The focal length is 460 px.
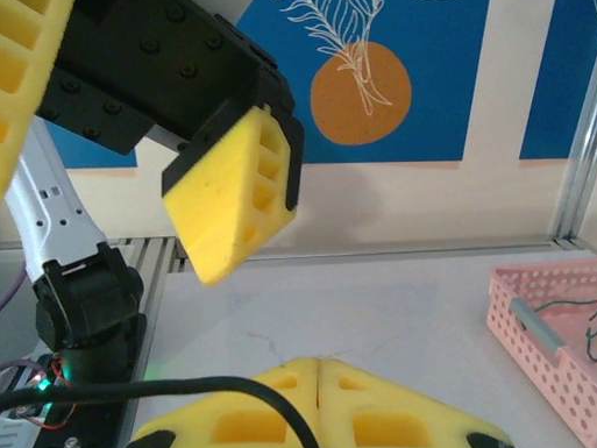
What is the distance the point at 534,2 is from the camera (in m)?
0.68

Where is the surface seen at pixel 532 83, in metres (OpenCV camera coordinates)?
(0.386, -0.232, 0.734)

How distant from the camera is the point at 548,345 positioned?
17.20 inches

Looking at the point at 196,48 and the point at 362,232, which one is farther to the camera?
the point at 362,232

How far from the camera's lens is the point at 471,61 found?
2.315 feet

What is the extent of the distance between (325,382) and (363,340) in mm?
496

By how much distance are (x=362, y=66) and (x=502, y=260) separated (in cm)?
38.0

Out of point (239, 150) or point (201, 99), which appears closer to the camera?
point (239, 150)

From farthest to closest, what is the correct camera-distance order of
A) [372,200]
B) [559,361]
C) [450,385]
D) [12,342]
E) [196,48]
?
1. [372,200]
2. [12,342]
3. [450,385]
4. [559,361]
5. [196,48]

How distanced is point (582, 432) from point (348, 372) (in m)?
0.46

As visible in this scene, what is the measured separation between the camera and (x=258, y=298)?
24.81 inches

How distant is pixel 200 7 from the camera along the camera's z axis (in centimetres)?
15.9

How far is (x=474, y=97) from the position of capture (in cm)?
73.2

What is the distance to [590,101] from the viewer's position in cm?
75.5

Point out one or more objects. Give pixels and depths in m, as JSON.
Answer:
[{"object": "pink basket", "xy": [548, 346], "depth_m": 0.437}]

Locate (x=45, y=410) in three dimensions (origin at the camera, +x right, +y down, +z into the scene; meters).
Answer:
(-0.243, 0.180, 0.447)

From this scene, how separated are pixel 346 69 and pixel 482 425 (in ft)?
2.21

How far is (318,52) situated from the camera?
2.200 ft
